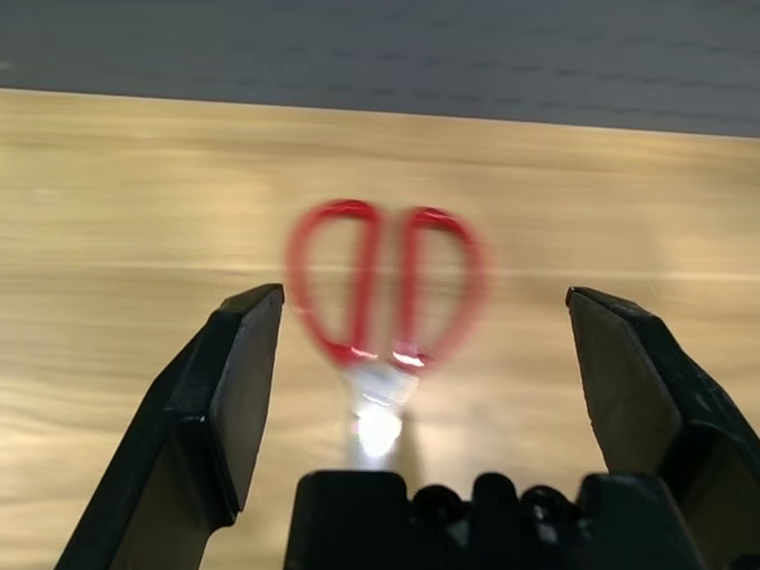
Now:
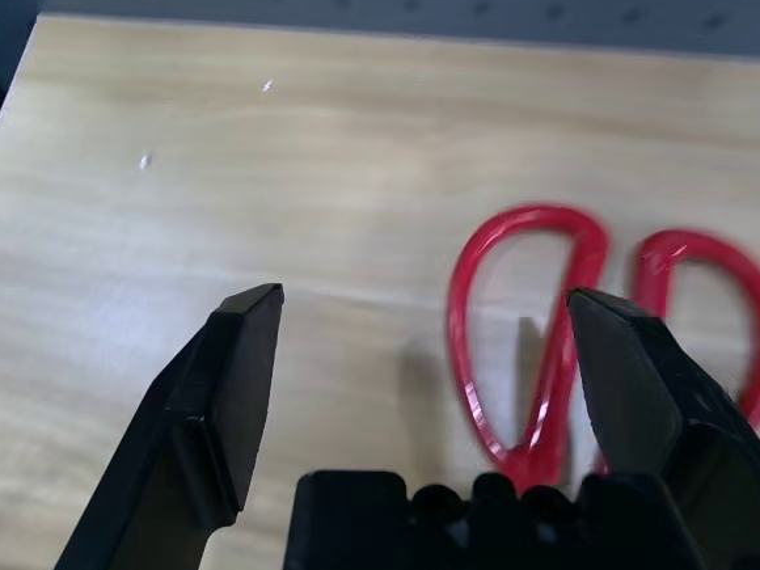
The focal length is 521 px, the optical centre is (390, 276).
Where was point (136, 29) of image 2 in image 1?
[28, 96]
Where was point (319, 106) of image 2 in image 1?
[185, 149]
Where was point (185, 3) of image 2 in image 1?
[75, 79]
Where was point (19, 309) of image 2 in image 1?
out of view
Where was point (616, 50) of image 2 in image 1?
[378, 112]
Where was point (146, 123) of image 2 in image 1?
[45, 164]
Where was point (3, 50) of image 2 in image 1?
out of view
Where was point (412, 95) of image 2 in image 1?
[251, 140]
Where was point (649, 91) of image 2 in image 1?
[399, 135]
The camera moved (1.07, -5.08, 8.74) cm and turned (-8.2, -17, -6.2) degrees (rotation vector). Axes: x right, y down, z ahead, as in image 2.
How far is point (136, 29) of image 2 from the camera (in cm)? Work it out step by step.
In image 1: (28, 96)
Lens distortion: small
Corrected for the turn = (28, 96) rotated by (8.2, 17, 6.2) degrees = (231, 12)
Parallax in x = 231 - 136 = 95 px
Pixels from centre = 231 - 390 = -159 px
Depth = (focal length * move right - pixels from centre * move ahead) / parallax = (521 * 1.07 - (-159) * 8.74) / 95 = (557.47 - (-1389.66)) / 95 = 1947.13 / 95 = 20.5 cm
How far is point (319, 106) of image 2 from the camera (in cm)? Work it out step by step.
In image 1: (185, 149)
Lens distortion: small
Corrected for the turn = (185, 149) rotated by (8.2, 17, 6.2) degrees = (362, 64)
Parallax in x = 362 - 319 = 43 px
Pixels from centre = 362 - 390 = -28 px
Depth = (focal length * move right - pixels from centre * move ahead) / parallax = (521 * 1.07 - (-28) * 8.74) / 43 = (557.47 - (-244.72)) / 43 = 802.19 / 43 = 18.7 cm
